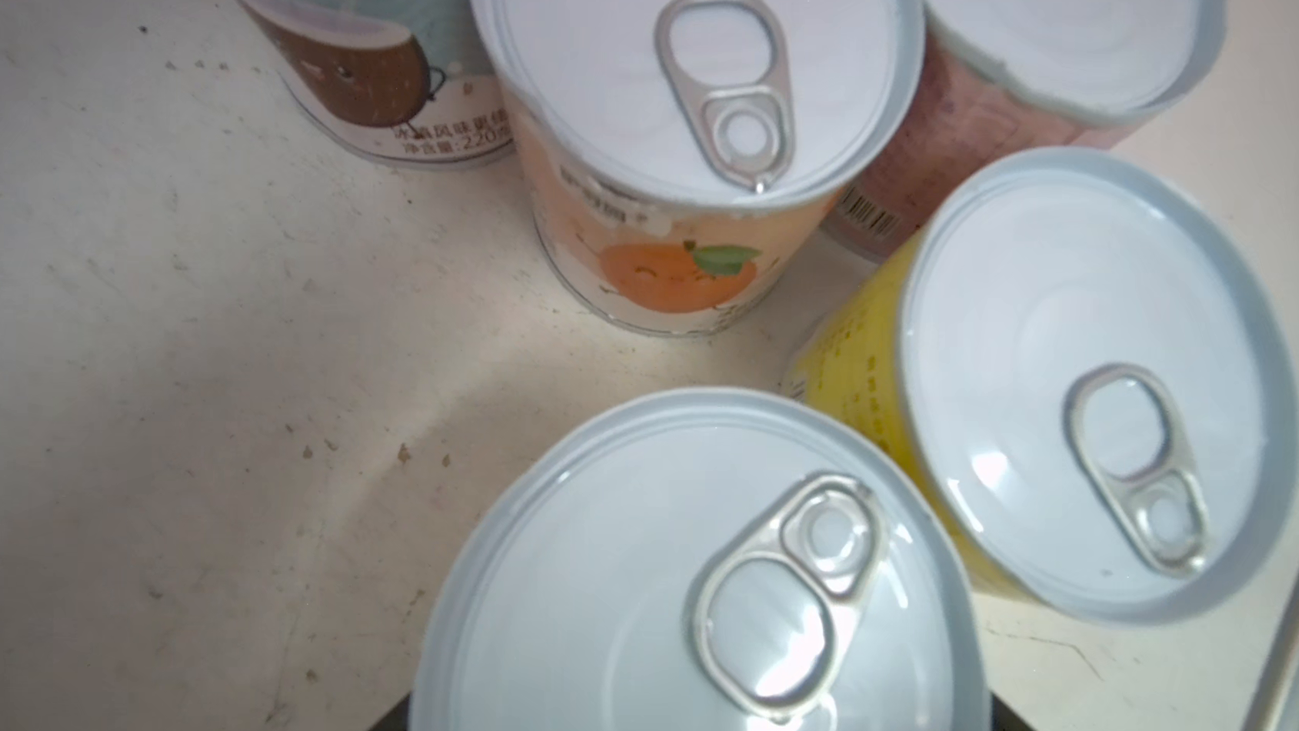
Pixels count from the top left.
Would a 6 cm slot accommodate the tin near x=1054, y=355 widthwise? Reply YES or NO. -> NO
What's the camera depth reading for the tin near x=1054, y=355 (centimeters)? -> 8.6
